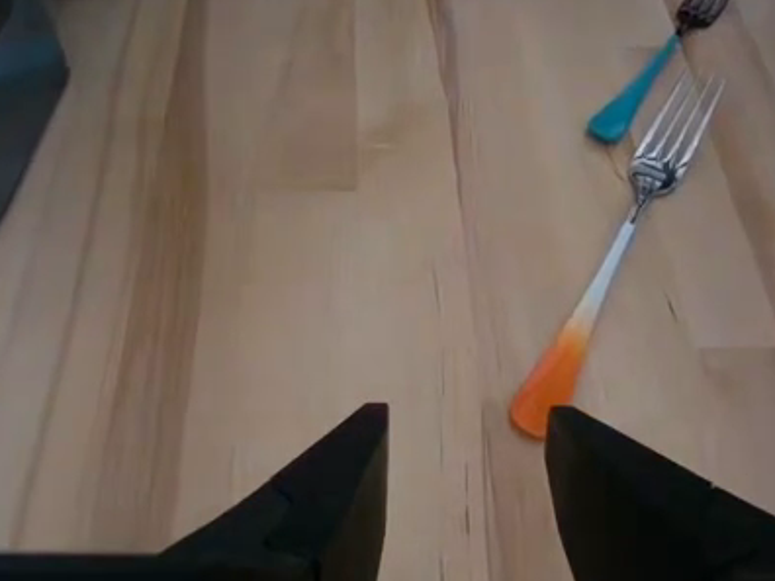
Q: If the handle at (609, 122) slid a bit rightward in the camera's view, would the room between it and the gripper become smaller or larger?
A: Larger
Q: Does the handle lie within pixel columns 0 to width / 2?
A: No
